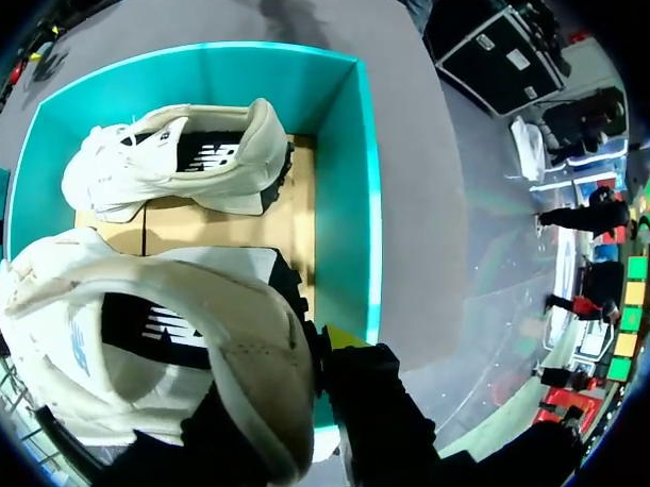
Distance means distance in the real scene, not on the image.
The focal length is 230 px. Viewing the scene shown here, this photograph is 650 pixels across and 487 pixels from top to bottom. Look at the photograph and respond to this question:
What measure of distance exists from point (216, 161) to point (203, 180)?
54mm

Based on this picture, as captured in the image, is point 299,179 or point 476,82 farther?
point 476,82

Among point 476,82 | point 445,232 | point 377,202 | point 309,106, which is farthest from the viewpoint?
point 476,82

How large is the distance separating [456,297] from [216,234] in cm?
38.9

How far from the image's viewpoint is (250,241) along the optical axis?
0.244m

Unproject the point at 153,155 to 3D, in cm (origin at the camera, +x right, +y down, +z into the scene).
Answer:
(-13.5, -7.0, 13.0)

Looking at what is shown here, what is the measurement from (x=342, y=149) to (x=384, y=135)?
168mm

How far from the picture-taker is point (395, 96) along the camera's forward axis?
31.7cm

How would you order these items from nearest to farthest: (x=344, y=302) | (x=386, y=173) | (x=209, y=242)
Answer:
(x=344, y=302) < (x=209, y=242) < (x=386, y=173)

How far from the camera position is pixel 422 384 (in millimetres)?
1287

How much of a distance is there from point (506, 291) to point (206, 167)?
2.398m

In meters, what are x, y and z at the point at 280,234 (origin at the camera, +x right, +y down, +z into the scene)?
(-0.051, -0.010, 0.253)

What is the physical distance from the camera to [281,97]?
18.4cm

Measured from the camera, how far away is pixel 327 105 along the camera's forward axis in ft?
0.657

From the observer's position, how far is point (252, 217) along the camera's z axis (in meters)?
0.245

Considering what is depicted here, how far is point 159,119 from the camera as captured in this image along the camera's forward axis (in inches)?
5.16

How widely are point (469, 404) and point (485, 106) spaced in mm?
3060

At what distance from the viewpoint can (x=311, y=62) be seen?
0.139 m

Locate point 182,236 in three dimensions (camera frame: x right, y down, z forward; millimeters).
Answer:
(-162, -8, 221)

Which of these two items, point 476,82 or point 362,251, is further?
point 476,82

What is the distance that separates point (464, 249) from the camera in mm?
351

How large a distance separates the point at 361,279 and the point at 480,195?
6.073ft

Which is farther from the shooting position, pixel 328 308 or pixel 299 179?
pixel 299 179
